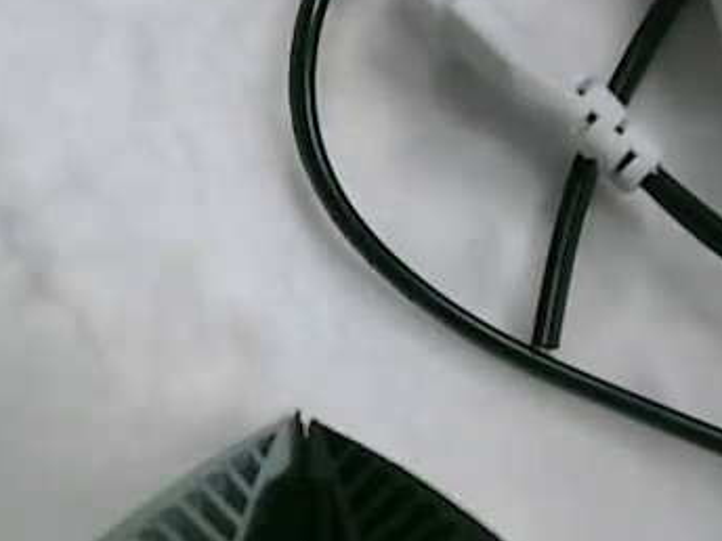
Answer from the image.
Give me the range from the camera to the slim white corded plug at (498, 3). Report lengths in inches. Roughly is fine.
5 inches

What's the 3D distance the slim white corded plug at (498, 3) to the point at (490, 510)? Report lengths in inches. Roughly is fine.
3 inches

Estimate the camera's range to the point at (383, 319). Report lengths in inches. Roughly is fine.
5 inches

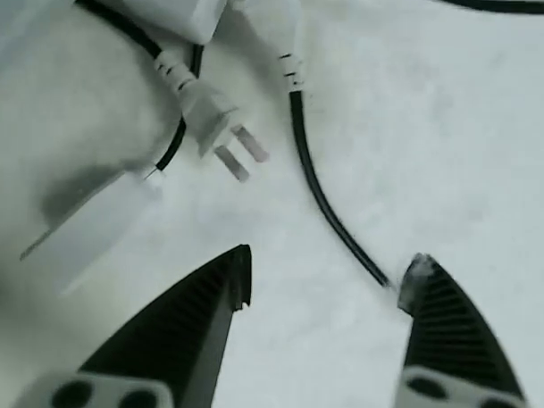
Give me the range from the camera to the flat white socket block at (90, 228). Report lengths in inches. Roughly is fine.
6 inches

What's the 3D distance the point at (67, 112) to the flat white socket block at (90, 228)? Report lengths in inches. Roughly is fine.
2 inches

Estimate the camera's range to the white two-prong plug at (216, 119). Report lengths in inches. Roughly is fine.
6 inches

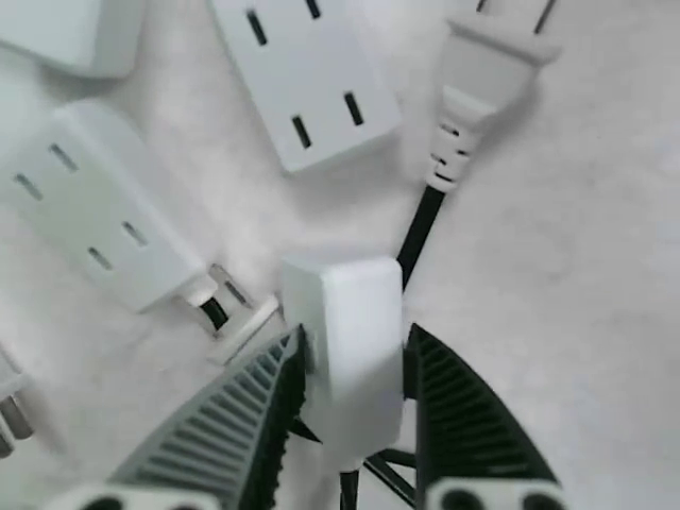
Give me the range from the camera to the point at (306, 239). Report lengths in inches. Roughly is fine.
5 inches

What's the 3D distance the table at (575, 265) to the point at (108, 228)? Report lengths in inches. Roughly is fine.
5 inches

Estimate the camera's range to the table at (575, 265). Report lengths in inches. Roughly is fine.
5 inches

